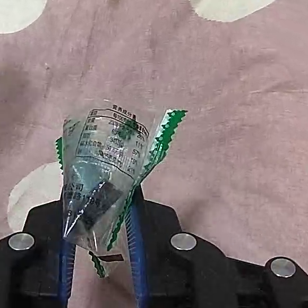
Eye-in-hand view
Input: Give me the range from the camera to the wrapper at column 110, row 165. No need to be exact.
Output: About 4 inches.
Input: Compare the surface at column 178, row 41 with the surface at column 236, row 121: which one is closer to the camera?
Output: The surface at column 236, row 121.
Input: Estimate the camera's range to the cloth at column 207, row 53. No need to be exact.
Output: About 8 inches.
